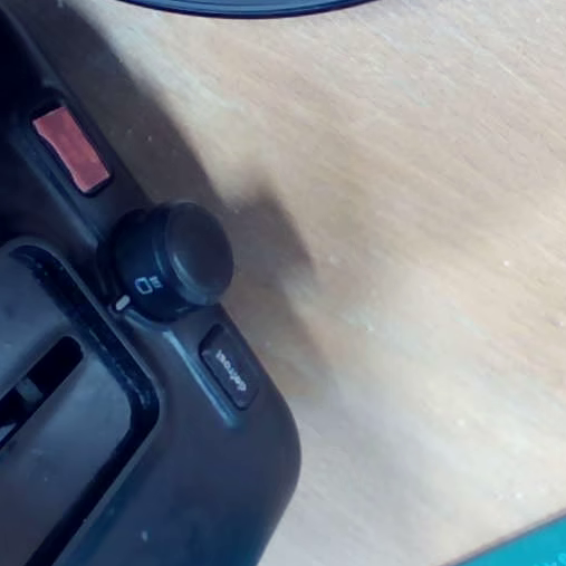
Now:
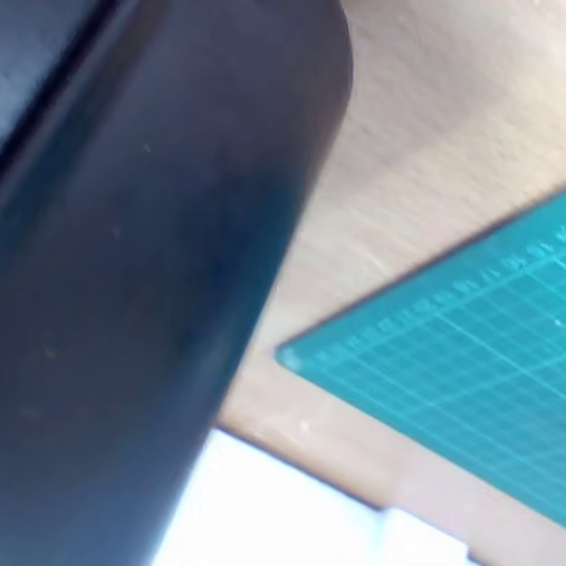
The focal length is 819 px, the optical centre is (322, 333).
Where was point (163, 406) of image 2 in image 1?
out of view
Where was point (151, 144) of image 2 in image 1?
[144, 530]
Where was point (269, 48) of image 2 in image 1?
[237, 459]
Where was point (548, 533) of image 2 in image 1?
out of view
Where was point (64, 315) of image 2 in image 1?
out of view
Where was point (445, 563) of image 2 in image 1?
out of view
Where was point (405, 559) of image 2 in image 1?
out of view
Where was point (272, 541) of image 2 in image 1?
out of view
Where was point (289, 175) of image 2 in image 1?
[241, 546]
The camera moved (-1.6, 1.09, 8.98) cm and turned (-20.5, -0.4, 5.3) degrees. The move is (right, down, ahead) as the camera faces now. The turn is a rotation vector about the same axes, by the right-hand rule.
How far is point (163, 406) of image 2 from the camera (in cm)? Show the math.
In image 1: out of view, so can't triangulate
Estimated depth ≈ 17.0 cm
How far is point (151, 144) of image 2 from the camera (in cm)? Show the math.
In image 1: (144, 530)
Lens distortion: small
Corrected for the turn = (144, 530) rotated by (20.5, 0.4, -5.3) degrees = (159, 248)
Disparity in y = 248 - 144 = 104 px
Pixels from centre = 248 - 333 = -85 px
Depth = (focal length · move down - pixels from centre · move ahead) / disparity = (819 · 1.09 - (-85) · 8.98) / 104 = (892.71 - (-763.3)) / 104 = 1656.01 / 104 = 15.9 cm
